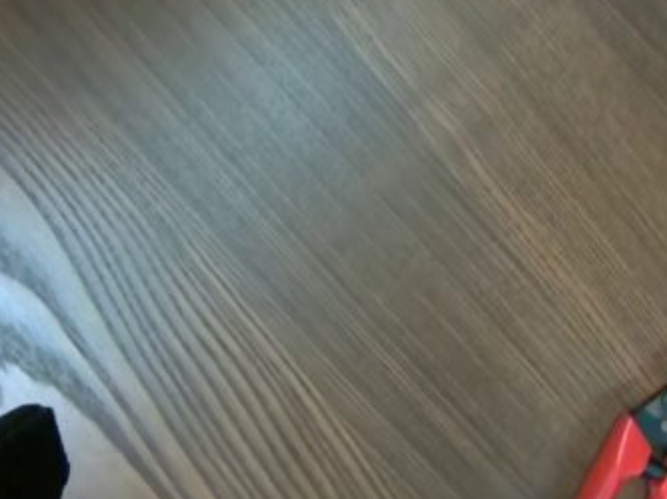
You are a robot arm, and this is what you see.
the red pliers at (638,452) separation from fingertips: 259 millimetres
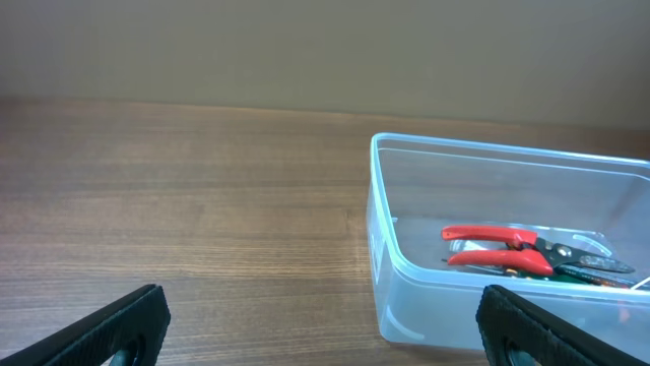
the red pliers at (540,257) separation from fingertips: 302 millimetres
